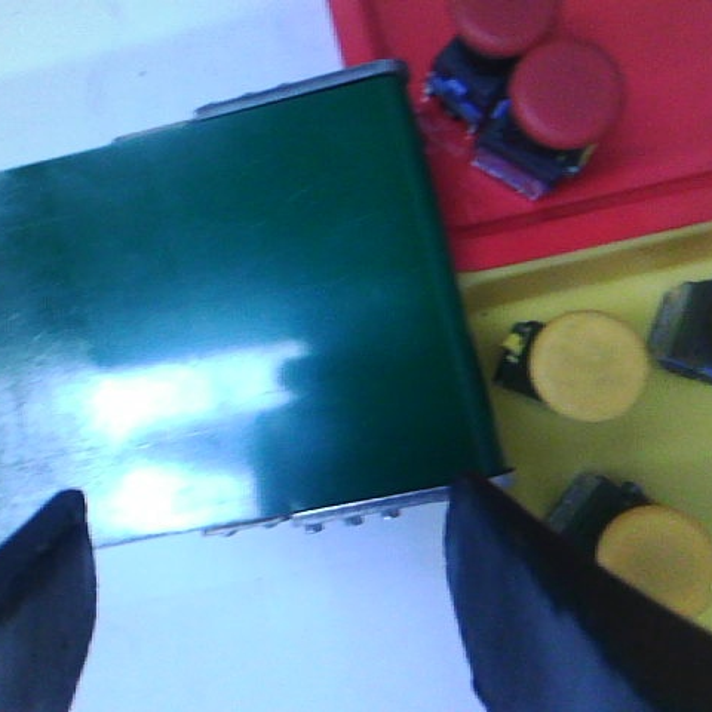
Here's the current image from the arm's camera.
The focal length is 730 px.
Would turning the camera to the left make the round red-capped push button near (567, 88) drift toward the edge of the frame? yes
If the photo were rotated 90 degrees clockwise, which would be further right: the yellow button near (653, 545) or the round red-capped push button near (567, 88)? the round red-capped push button
